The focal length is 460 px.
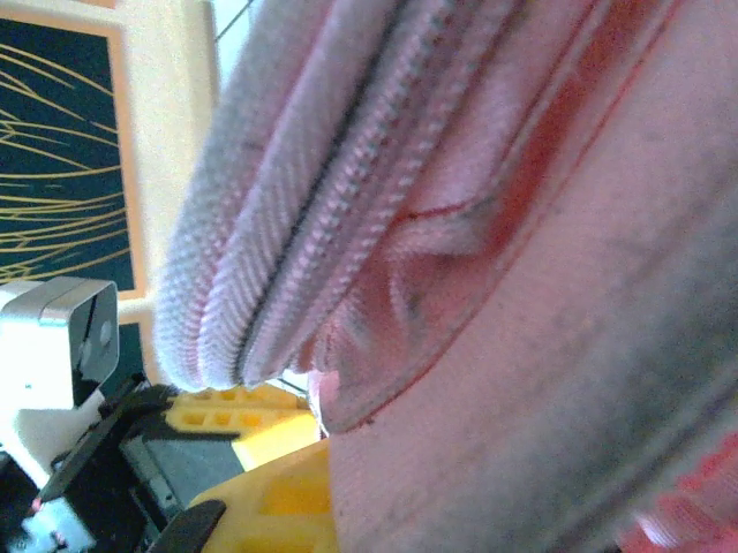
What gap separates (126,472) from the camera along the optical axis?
0.18 m

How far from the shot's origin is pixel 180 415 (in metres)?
0.20

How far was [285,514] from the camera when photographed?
60 mm

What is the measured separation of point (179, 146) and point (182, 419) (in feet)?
1.61

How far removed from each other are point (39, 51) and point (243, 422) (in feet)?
1.78

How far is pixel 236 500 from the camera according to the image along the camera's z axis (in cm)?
6.3

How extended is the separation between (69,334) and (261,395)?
8.3 centimetres

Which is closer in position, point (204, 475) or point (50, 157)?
point (204, 475)

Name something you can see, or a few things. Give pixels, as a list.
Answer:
- bag (519,288)

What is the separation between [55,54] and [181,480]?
0.55 meters

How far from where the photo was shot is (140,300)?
0.58 m

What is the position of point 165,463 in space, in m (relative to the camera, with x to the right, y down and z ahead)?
(-0.081, 0.073, 0.180)

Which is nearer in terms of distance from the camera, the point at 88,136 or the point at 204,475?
the point at 204,475

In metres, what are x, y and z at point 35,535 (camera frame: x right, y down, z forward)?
(-0.117, 0.089, 0.159)

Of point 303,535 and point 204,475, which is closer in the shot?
point 303,535

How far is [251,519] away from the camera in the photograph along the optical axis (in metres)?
0.06

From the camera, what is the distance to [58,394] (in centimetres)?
17.0

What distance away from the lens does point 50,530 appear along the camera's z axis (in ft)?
0.52
